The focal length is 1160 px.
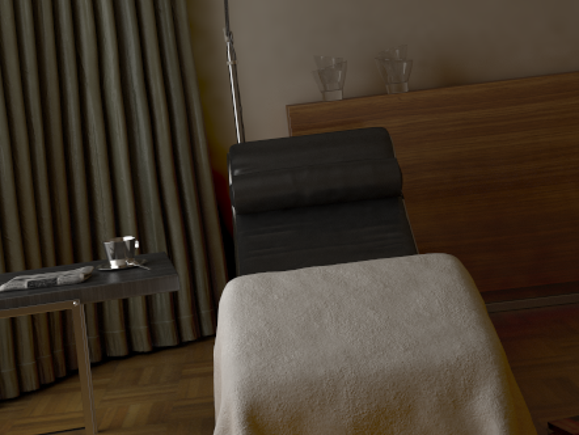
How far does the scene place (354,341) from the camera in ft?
8.71

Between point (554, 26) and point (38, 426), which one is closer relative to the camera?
point (38, 426)

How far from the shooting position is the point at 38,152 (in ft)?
13.9

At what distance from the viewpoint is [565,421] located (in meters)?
3.00

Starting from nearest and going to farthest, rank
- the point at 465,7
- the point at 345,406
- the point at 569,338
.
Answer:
the point at 345,406
the point at 569,338
the point at 465,7

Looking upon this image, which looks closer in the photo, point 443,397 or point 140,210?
point 443,397

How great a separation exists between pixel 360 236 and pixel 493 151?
3.46 ft

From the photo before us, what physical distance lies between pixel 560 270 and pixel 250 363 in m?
2.36

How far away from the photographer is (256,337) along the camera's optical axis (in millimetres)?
2699

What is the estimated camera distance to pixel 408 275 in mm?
2877

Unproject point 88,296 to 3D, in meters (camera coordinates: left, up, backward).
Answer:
(0.53, -0.21, -3.09)

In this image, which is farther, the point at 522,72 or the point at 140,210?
the point at 522,72

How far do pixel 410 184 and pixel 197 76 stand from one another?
98 cm

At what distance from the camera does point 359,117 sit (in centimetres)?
459

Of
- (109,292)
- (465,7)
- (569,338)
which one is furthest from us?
(465,7)

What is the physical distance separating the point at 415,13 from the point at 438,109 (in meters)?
0.60

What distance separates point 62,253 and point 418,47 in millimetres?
1772

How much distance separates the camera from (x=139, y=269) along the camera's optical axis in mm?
3294

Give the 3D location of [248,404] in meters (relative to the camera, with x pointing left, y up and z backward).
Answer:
(0.09, -0.39, -2.55)

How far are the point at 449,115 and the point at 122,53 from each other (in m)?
1.32

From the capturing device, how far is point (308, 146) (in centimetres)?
403

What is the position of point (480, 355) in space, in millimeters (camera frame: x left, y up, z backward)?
(-409, -291, -2585)

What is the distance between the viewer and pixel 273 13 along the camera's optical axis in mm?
4969
